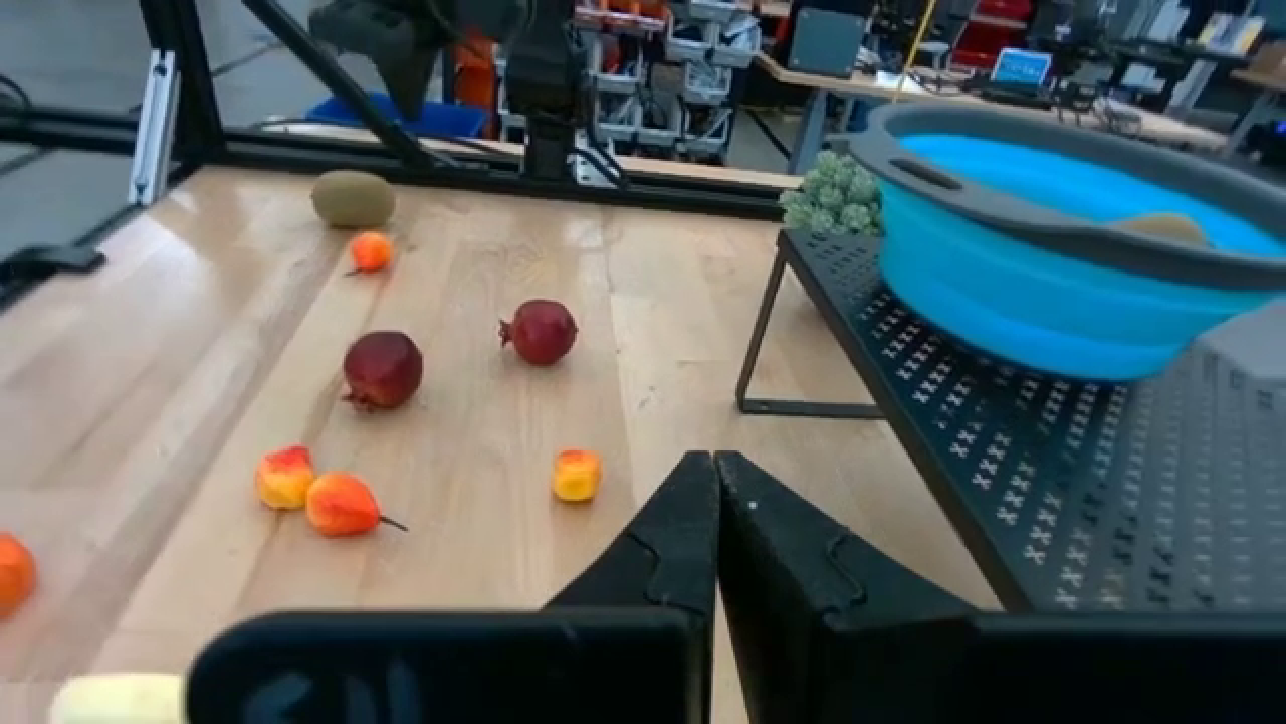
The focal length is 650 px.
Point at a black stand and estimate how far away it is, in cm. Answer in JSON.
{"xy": [792, 409], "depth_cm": 47.9}
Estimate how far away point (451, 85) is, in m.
2.643
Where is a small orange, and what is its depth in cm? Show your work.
Position in the image: (15, 556)
Endpoints: (18, 541), (18, 608)
Span in the image = 608 − 541 = 67 px
Real span ≈ 2.8 cm
Depth = focal length × real span ÷ span in the image = 650 × 2.8 ÷ 67 = 27.2 cm
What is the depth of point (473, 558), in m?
0.335
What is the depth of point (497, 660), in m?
0.035
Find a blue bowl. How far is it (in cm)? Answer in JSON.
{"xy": [1082, 298], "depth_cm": 25.0}
